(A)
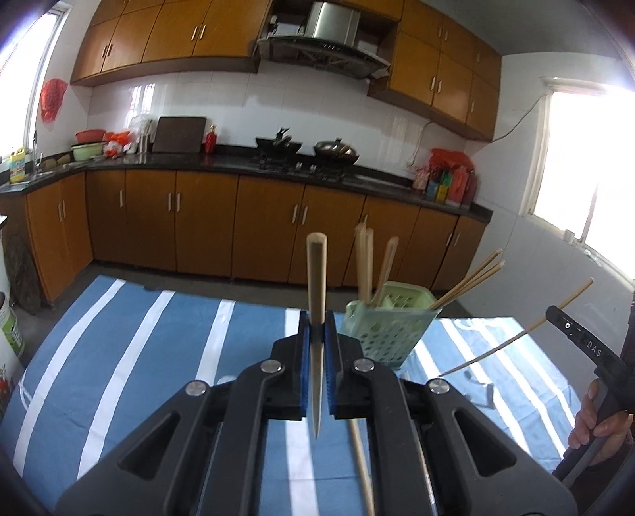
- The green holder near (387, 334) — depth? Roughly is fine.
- approx. 1 ft
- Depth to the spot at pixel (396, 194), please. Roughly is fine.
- approx. 5 ft
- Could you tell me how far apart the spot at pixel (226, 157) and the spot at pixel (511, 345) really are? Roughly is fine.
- approx. 6 ft
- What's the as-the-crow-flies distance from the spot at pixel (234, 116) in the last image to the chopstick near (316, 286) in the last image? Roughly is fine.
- approx. 6 ft
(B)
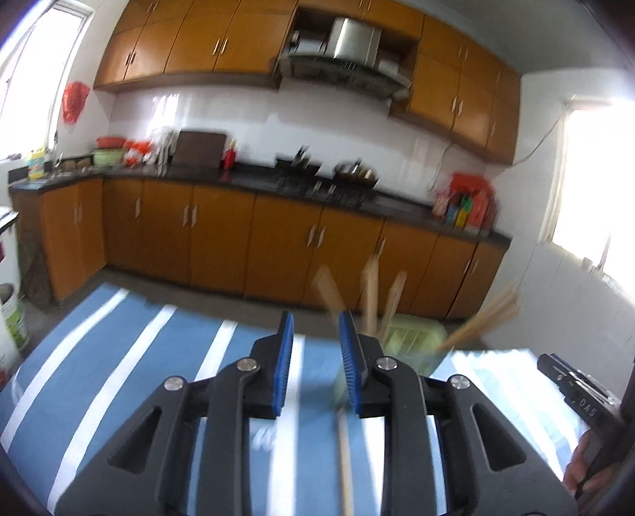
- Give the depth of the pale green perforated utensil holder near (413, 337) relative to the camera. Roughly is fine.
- approx. 1 ft
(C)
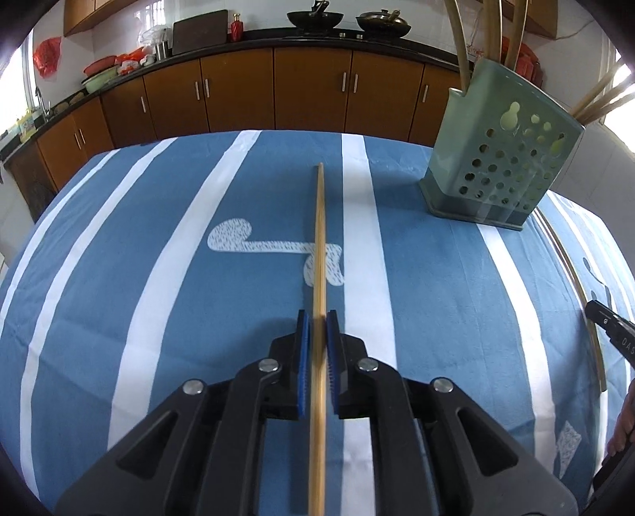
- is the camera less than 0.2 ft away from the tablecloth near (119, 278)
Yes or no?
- no
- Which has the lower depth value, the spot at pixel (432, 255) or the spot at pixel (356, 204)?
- the spot at pixel (432, 255)
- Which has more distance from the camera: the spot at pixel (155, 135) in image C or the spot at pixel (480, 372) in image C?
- the spot at pixel (155, 135) in image C
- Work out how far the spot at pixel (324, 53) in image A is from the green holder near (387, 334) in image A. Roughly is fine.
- approx. 5 ft
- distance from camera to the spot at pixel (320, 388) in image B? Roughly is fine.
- approx. 1 ft
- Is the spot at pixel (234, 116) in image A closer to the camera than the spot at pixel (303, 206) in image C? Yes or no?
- no
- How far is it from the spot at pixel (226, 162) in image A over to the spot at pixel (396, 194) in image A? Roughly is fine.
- approx. 4 ft
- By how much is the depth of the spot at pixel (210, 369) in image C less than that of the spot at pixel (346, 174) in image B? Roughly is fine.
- 4 ft
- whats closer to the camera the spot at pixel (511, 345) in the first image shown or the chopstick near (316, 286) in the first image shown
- the chopstick near (316, 286) in the first image shown
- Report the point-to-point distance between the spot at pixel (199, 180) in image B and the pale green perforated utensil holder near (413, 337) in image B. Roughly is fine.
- approx. 4 ft
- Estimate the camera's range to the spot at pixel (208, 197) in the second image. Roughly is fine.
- approx. 4 ft
